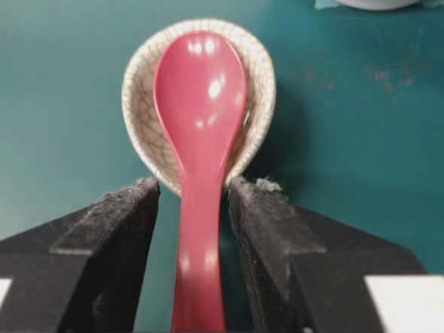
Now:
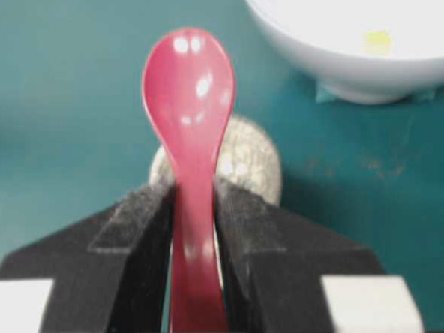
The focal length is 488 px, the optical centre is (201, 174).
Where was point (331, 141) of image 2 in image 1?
[331, 51]
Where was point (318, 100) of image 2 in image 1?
[317, 6]
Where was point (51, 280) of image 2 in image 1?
on the gripper
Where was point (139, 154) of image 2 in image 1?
[114, 69]
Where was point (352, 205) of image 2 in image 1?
[355, 121]
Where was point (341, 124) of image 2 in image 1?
[343, 33]
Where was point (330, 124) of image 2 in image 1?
[331, 33]
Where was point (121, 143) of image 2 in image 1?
[94, 57]
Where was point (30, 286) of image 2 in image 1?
on the gripper
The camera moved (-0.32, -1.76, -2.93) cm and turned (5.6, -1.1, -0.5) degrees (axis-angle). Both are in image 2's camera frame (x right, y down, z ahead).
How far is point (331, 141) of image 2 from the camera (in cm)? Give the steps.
Same point in image 1: (331, 51)
Lens distortion: small
With the camera's turn undone = (331, 51) rotated by (-5.6, 1.1, 0.5) degrees = (339, 101)
Shift in y = 101 - 141 = -40 px
Pixels from centre = 101 - 174 = -73 px
Depth = (focal length × move down - pixels from centre × move ahead) / shift = (488 × (-1.76) - (-73) × (-2.93)) / (-40) = (-858.88 - 213.89) / (-40) = -1072.77 / (-40) = 26.8 cm
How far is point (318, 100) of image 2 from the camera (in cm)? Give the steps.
Same point in image 1: (317, 6)
Lens distortion: small
With the camera's turn undone = (317, 6) rotated by (-5.6, 1.1, 0.5) degrees = (325, 58)
Shift in y = 58 - 100 = -42 px
Pixels from centre = 58 - 174 = -116 px
Depth = (focal length × move down - pixels from centre × move ahead) / shift = (488 × (-1.76) - (-116) × (-2.93)) / (-42) = (-858.88 - 339.88) / (-42) = -1198.76 / (-42) = 28.5 cm
